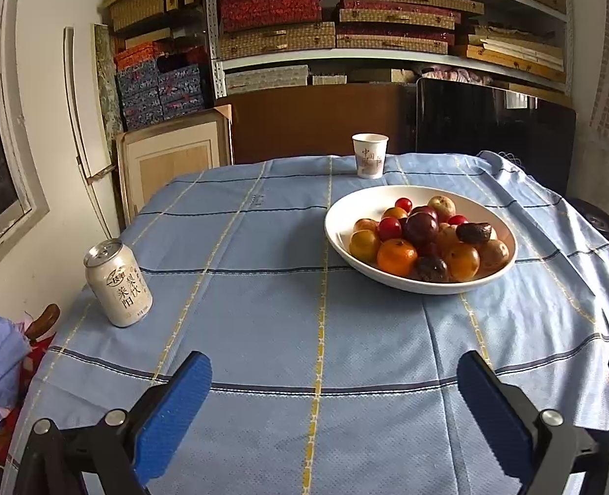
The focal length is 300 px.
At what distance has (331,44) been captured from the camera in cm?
113.7

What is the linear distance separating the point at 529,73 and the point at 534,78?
0.037 meters

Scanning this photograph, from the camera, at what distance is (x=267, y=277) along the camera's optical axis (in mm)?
359

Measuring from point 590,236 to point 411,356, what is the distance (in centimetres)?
43.3

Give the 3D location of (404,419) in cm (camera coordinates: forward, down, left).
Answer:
(19.4, 13.1, -7.4)

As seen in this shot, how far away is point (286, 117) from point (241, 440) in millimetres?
1350

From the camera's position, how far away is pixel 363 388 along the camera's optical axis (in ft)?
0.738

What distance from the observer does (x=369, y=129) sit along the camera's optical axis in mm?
1309

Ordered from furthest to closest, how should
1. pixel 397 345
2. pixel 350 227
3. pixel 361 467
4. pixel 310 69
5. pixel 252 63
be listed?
1. pixel 310 69
2. pixel 252 63
3. pixel 350 227
4. pixel 397 345
5. pixel 361 467

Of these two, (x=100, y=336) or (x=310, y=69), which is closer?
(x=100, y=336)

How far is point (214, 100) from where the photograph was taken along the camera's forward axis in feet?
4.267

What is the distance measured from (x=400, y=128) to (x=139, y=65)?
55.51 inches

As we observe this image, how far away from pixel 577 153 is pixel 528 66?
56.0 cm

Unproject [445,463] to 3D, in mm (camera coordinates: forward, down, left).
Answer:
(155, 152, -97)

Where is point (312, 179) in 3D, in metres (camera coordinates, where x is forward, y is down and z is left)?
(0.616, -0.140, -0.015)

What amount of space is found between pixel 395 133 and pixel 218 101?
85.5 cm

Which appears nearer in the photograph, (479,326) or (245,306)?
(479,326)

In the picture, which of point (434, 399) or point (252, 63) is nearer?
point (434, 399)

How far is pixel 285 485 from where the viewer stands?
16.0cm

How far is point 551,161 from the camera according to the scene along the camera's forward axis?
1.163 meters

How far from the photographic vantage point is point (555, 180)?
3.938ft

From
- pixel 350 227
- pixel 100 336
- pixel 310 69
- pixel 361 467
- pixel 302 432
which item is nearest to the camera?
pixel 361 467

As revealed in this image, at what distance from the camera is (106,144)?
4.239 feet
